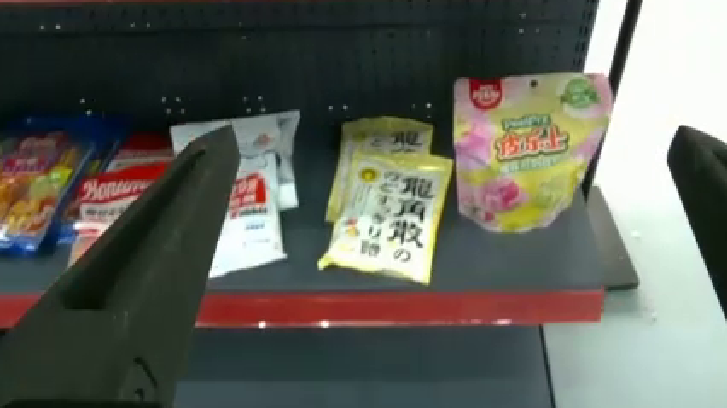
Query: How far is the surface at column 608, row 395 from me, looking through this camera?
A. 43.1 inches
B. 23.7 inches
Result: A. 43.1 inches
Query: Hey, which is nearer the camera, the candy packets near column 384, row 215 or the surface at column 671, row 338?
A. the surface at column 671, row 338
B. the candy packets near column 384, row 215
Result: B. the candy packets near column 384, row 215
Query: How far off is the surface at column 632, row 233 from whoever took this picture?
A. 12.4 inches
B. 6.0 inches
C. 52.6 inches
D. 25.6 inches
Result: C. 52.6 inches
